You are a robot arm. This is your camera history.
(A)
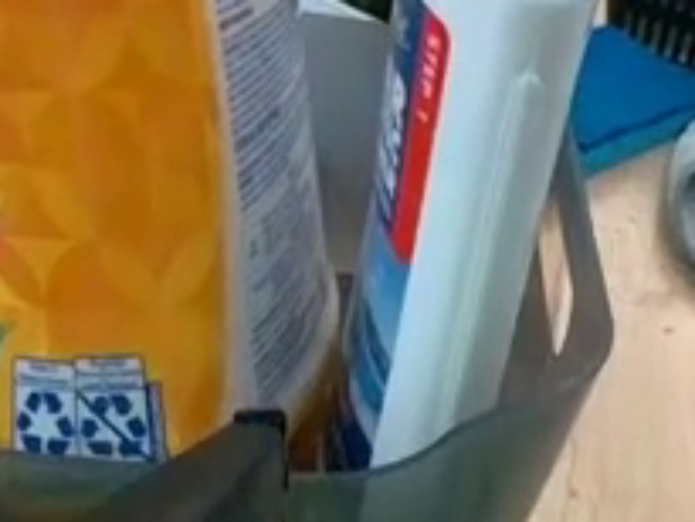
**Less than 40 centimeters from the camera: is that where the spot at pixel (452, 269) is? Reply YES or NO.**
YES

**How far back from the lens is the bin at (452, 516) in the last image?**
21.2 centimeters

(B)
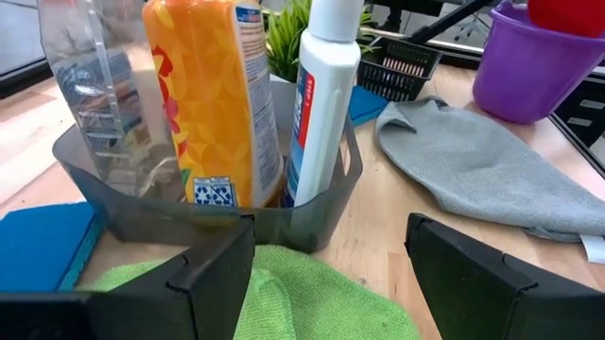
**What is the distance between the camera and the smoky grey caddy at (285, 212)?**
20.0 centimeters

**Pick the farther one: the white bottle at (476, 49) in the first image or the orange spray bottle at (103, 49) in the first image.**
the orange spray bottle

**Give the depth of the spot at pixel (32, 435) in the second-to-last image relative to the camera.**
21.5 centimeters

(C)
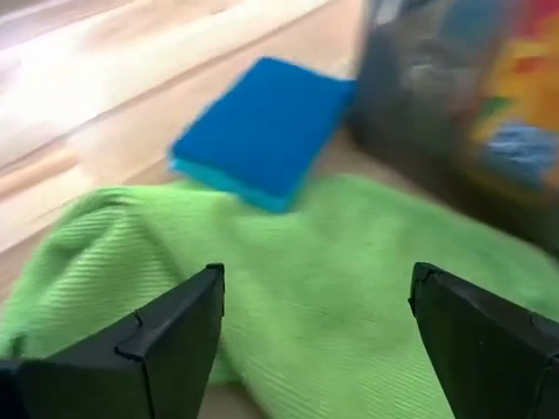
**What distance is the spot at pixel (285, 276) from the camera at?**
15.7 centimeters

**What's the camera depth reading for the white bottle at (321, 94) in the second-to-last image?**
16.0 centimeters

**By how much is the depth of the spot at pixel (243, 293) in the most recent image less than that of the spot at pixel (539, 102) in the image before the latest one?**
27.7 centimeters

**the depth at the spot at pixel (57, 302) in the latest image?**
12.1 centimeters

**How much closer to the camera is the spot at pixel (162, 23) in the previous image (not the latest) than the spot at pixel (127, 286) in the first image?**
4.6 centimeters

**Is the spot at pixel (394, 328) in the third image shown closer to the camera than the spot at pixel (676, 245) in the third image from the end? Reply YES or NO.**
YES

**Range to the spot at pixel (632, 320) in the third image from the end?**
33.3 centimeters

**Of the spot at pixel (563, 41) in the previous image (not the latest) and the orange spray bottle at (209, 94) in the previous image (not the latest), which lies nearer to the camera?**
the orange spray bottle at (209, 94) in the previous image (not the latest)

